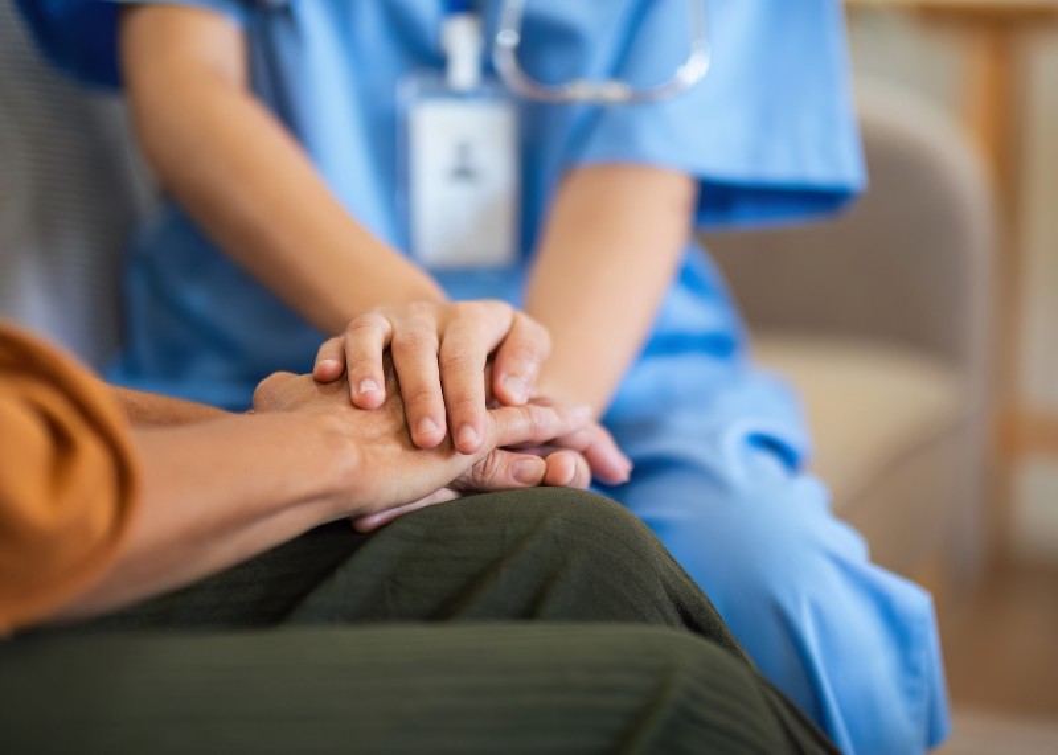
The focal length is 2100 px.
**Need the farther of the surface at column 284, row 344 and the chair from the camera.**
The more distant is the chair.

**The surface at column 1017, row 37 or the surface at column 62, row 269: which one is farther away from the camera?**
The surface at column 1017, row 37 is further.

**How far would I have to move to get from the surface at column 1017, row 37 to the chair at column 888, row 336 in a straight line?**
Around 55 centimeters, point to point.

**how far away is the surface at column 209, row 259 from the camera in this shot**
Looks like 128 centimeters.

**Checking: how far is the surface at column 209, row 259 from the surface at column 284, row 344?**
Around 9 centimeters.

